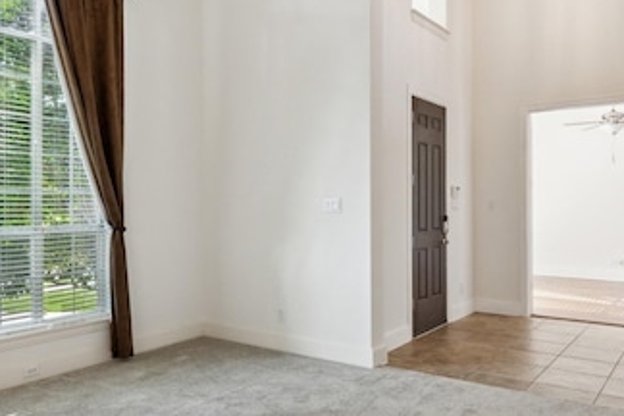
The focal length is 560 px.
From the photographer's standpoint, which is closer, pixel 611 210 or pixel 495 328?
pixel 495 328

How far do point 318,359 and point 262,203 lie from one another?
1387 mm

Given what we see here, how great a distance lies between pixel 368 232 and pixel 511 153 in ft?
9.79

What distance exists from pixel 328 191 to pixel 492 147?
2950mm

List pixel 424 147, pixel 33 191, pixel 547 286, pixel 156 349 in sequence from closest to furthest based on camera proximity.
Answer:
pixel 33 191 < pixel 156 349 < pixel 424 147 < pixel 547 286

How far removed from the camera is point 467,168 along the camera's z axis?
6.58 meters

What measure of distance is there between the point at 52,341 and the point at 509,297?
481 centimetres

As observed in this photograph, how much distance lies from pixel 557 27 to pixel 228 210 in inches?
162

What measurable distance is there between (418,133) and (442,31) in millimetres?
1236

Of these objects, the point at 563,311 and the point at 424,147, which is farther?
the point at 563,311

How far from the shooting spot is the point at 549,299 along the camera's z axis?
7.46 meters

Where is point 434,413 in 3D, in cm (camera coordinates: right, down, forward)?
(72, 121, 333)

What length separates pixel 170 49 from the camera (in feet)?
16.0

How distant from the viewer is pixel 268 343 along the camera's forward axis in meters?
4.76

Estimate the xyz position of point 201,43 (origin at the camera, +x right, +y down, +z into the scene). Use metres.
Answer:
(-1.04, -1.55, 5.20)

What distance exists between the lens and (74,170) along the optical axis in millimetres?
4146

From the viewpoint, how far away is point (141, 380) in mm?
3884

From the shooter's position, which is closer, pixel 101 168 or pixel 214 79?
pixel 101 168

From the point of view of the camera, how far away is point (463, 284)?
6450 mm

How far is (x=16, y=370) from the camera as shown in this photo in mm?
3759

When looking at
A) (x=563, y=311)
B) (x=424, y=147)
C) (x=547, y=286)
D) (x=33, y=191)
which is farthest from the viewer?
(x=547, y=286)

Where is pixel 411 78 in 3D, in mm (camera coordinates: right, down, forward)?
(948, -1248, 5354)

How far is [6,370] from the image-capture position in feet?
12.1
